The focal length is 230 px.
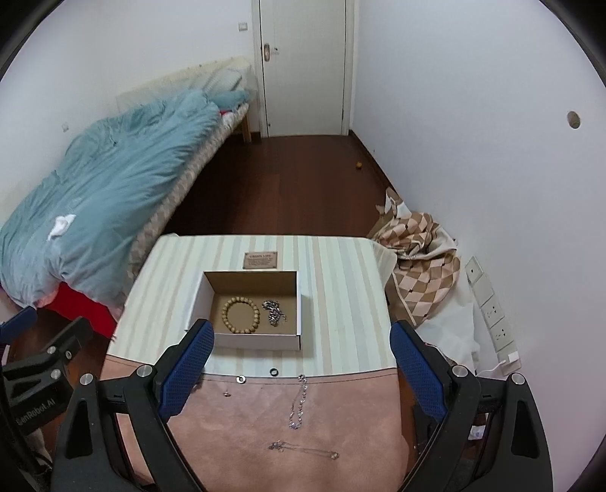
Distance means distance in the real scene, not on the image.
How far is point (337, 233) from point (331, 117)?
62.95 inches

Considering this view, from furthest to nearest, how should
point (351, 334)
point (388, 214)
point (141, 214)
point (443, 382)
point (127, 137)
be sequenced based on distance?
point (127, 137)
point (388, 214)
point (141, 214)
point (351, 334)
point (443, 382)

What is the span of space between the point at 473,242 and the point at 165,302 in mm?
968

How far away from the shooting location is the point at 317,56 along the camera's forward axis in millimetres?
1593

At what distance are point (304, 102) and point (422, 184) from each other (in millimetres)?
1622

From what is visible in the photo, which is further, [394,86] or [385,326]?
[394,86]

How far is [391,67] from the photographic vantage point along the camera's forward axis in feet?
3.411

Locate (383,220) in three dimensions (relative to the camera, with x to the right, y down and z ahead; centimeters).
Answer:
(36.0, -15.8, 96.8)

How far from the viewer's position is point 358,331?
1.297 ft

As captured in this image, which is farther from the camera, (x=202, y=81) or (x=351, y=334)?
(x=202, y=81)

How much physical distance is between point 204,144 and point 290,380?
1134mm

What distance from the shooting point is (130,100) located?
5.043 ft

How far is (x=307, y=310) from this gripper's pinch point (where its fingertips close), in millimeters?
304

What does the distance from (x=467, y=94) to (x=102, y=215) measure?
48.53 inches

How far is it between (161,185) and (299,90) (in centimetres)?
192.1

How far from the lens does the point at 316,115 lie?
209.3cm

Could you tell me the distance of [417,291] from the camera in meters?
0.744

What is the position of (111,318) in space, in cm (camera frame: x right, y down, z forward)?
(-55.1, 17.8, 49.6)

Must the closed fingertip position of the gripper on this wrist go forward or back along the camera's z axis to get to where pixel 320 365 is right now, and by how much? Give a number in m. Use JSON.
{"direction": "forward", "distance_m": 0.226}

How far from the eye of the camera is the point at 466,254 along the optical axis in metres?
0.728

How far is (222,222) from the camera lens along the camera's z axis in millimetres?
1308

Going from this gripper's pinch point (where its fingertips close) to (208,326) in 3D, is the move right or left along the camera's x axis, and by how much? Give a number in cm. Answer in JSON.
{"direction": "left", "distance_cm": 4.4}

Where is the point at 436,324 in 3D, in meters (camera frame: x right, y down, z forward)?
(0.460, 0.228, 0.677)

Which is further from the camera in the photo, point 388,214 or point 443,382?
point 388,214

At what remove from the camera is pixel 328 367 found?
1.160 ft

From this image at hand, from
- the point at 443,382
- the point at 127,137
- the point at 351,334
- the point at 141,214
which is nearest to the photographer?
the point at 443,382

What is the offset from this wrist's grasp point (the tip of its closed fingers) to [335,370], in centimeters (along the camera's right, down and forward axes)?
(5.5, 14.9, 22.0)
